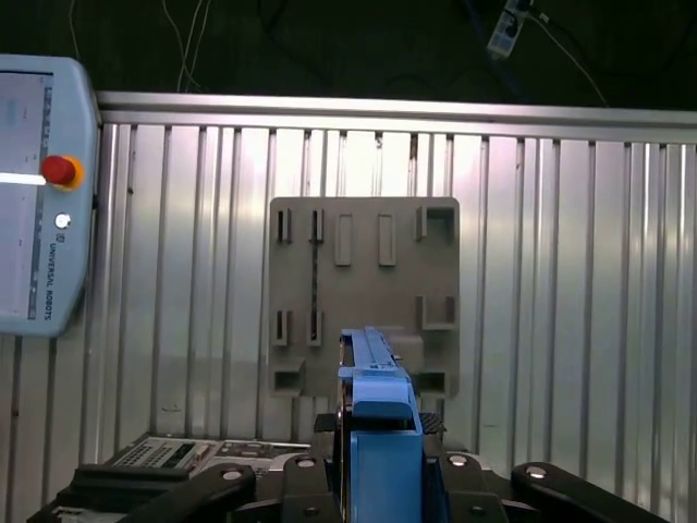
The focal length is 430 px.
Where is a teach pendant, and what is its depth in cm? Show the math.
Location: (33, 218)
Edges: (49, 57), (49, 337)
Size in pixels = 337 - 57 = 280 px
Actual size: about 29.8 cm
Depth = focal length * actual size / size in pixels = 430 * 29.8 / 280 = 45.8 cm
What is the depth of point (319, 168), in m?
0.487
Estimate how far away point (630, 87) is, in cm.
131.3
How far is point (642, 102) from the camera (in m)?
1.313
